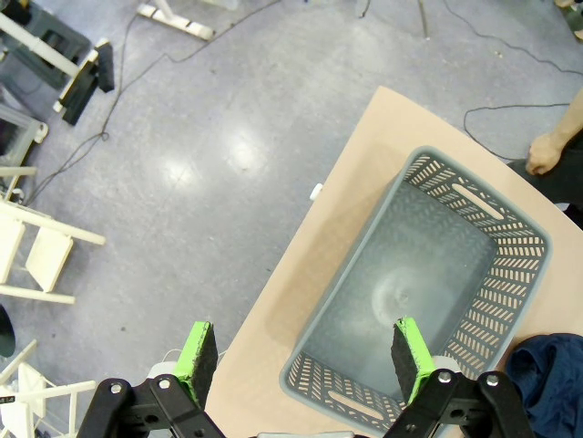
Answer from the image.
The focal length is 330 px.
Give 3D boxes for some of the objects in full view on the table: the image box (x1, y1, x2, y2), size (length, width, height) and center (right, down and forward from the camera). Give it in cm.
gray plastic basket: [281, 147, 551, 435], [33.2, 22.7, 12.2], [14.8, 11.4, 37.6] cm

